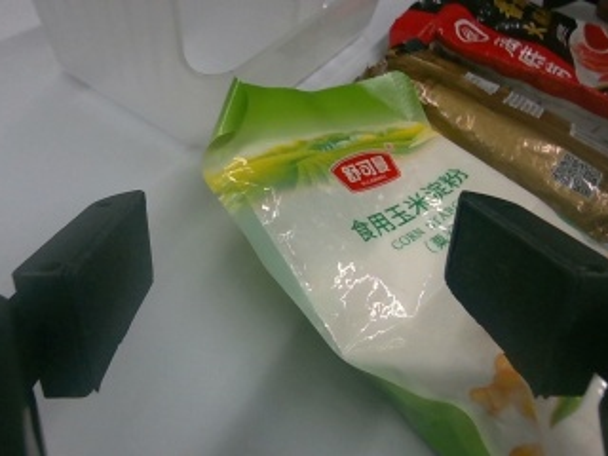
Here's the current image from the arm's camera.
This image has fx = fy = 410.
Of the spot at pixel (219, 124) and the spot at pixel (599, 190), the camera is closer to the spot at pixel (219, 124).
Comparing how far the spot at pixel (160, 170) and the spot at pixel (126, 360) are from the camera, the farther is the spot at pixel (160, 170).
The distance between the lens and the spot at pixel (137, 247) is 93 mm.
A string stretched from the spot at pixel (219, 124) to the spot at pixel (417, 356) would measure 114 mm.
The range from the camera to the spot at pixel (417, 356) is 138 mm.
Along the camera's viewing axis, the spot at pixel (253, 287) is 180 mm out.
